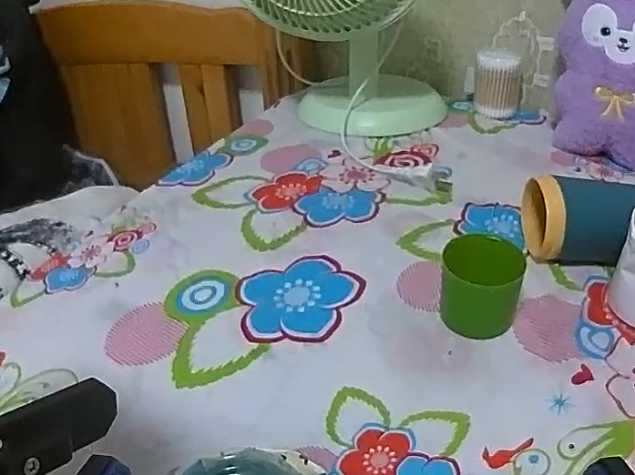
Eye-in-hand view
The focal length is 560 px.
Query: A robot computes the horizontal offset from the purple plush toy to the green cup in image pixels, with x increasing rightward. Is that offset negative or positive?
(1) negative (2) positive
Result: 1
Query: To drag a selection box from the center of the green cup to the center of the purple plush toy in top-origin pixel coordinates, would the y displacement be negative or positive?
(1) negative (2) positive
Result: 1
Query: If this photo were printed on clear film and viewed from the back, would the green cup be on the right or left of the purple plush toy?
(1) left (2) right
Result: 2
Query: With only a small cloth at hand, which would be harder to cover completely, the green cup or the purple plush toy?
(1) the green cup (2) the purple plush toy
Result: 2
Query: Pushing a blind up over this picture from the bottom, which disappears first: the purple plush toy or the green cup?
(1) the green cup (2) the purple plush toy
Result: 1
